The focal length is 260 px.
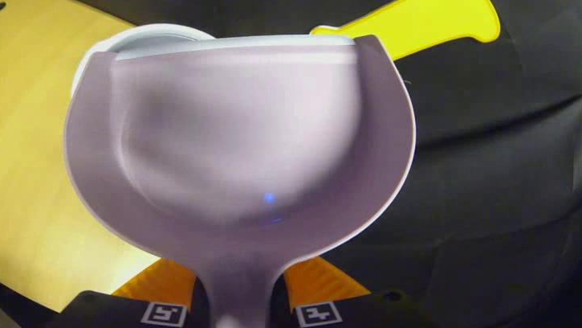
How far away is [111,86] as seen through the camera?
14.0 cm

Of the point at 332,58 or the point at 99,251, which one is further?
the point at 99,251

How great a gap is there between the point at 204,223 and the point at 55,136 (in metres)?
0.42

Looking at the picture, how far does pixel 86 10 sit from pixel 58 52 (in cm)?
16.0

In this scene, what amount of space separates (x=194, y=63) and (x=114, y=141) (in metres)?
0.08

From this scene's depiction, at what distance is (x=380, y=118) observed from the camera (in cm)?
15.5

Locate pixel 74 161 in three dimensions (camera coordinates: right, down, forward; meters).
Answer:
(-0.115, 0.004, 0.102)

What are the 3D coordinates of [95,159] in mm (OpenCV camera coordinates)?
(-115, 1, 120)

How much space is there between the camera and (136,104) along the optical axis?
0.15 m

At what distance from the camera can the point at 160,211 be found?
14.3 cm

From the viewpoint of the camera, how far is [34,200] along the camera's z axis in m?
0.28

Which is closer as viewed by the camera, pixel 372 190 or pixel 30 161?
pixel 372 190

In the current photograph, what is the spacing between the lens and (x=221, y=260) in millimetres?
115

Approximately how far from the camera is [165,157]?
0.490ft

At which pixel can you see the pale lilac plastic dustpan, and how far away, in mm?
(240,146), 158 mm

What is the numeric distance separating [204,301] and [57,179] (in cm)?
44.0

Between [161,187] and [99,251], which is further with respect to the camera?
[99,251]

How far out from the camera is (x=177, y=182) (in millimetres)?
149
